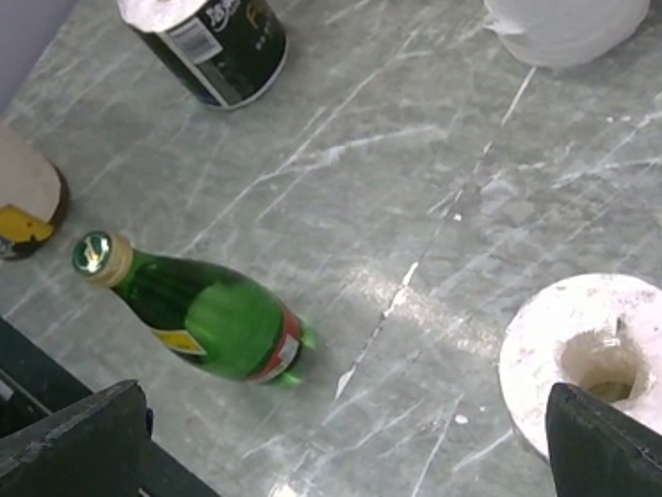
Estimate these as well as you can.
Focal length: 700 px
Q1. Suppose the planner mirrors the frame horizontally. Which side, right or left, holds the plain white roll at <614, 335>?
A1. left

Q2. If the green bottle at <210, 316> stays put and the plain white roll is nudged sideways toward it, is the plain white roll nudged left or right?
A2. left

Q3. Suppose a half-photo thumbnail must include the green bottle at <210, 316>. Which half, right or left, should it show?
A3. left

